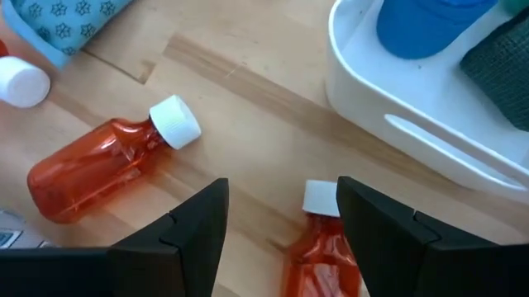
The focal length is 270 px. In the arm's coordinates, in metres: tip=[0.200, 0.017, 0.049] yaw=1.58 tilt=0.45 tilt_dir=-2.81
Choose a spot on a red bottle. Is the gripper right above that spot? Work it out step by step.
Red bottle: at (74, 180)
Spot straight below the gripper: (295, 183)
Offset right in the image: about -0.127 m
Offset up in the image: about 0.002 m
Image right, in the arm's axes = (cos(yaw), sin(yaw)) = (cos(1.58), sin(1.58)) = (-0.009, 1.000)
Image up, in the arm's axes = (-sin(yaw), cos(yaw)) = (-1.000, -0.009)
Move = offset right * image right + offset up * image up = -0.127 * (-0.009, 1.000) + 0.002 * (-1.000, -0.009) = (-0.001, -0.127) m
Target = tip + move = (0.200, 0.017) + (-0.001, -0.127) = (0.199, -0.110) m
Distance to move = sqrt((-0.001)^2 + (-0.127)^2) = 0.127 m
Lined up (within 0.02 m)? 0.127 >= 0.02, so no
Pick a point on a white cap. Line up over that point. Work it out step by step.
White cap: at (173, 119)
Spot straight below the gripper: (295, 183)
Offset right in the image: about -0.068 m
Offset up in the image: about 0.038 m
Image right, in the arm's axes = (cos(yaw), sin(yaw)) = (cos(1.58), sin(1.58)) = (-0.009, 1.000)
Image up, in the arm's axes = (-sin(yaw), cos(yaw)) = (-1.000, -0.009)
Move = offset right * image right + offset up * image up = -0.068 * (-0.009, 1.000) + 0.038 * (-1.000, -0.009) = (-0.037, -0.068) m
Target = tip + move = (0.200, 0.017) + (-0.037, -0.068) = (0.163, -0.051) m
Distance to move = sqrt((-0.037)^2 + (-0.068)^2) = 0.077 m
Already lined up (within 0.02 m)? 0.077 >= 0.02, so no
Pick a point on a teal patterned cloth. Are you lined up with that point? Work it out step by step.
Teal patterned cloth: at (64, 21)
Spot straight below the gripper: (295, 183)
Offset right in the image: about -0.147 m
Offset up in the image: about 0.104 m
Image right, in the arm's axes = (cos(yaw), sin(yaw)) = (cos(1.58), sin(1.58)) = (-0.009, 1.000)
Image up, in the arm's axes = (-sin(yaw), cos(yaw)) = (-1.000, -0.009)
Move = offset right * image right + offset up * image up = -0.147 * (-0.009, 1.000) + 0.104 * (-1.000, -0.009) = (-0.103, -0.148) m
Target = tip + move = (0.200, 0.017) + (-0.103, -0.148) = (0.097, -0.131) m
Distance to move = sqrt((-0.103)^2 + (-0.148)^2) = 0.180 m
Lined up (within 0.02 m)? 0.180 >= 0.02, so no
